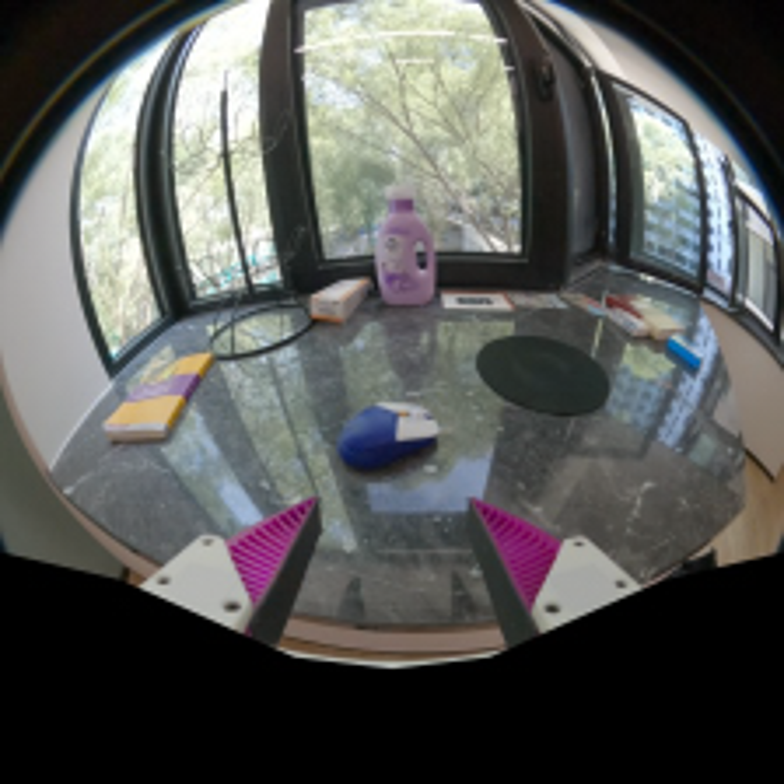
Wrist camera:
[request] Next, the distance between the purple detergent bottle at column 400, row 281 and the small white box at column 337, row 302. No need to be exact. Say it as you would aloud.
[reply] Fourteen centimetres
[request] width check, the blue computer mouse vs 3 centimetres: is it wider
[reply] Yep
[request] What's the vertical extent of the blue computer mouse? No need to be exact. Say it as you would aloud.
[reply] Four centimetres
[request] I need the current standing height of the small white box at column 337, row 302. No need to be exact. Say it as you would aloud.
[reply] Six centimetres
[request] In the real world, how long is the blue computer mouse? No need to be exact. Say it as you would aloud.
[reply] Nine centimetres
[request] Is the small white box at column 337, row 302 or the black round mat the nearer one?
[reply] The black round mat
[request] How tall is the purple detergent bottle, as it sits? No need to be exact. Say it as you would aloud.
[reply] Twenty-five centimetres
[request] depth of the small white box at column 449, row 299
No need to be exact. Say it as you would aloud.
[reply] Sixty-eight centimetres
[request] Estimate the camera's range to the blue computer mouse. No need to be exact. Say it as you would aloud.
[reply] Thirty centimetres
